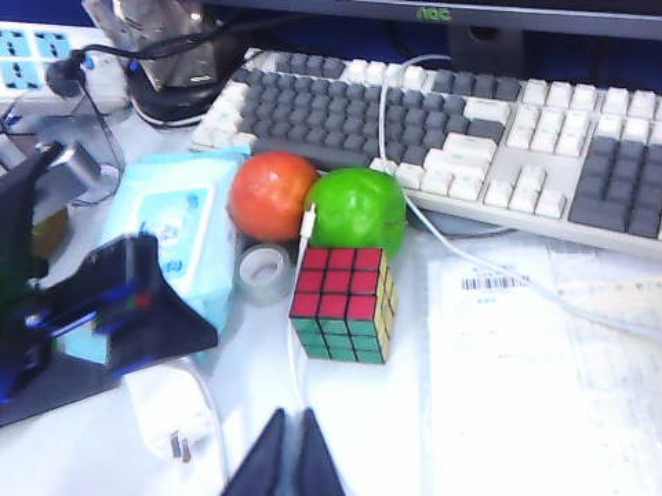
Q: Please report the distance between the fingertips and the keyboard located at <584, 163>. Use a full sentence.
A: Right now, the keyboard located at <584, 163> is 0.424 m from the gripper tips.
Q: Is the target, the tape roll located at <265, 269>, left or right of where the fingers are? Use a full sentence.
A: Relative to the end effector, the tape roll located at <265, 269> falls on the left.
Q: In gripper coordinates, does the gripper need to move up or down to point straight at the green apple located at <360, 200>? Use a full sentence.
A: In gripper coordinates, the vertical direction toward the green apple located at <360, 200> is down.
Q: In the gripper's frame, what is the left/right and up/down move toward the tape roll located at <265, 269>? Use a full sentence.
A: To center the tape roll located at <265, 269> on the tool axis, the gripper moves 0.068 m left and 0.249 m down.
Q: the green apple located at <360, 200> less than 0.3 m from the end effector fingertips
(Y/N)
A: N
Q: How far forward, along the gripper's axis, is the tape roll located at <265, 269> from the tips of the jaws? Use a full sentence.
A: Moving straight along its axis, the tool tip reaches the level of the tape roll located at <265, 269> after 0.328 m.
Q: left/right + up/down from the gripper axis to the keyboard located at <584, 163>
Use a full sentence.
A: To line the gripper up with the keyboard located at <584, 163> in its own frame, it should move 0.177 m right and 0.159 m down.
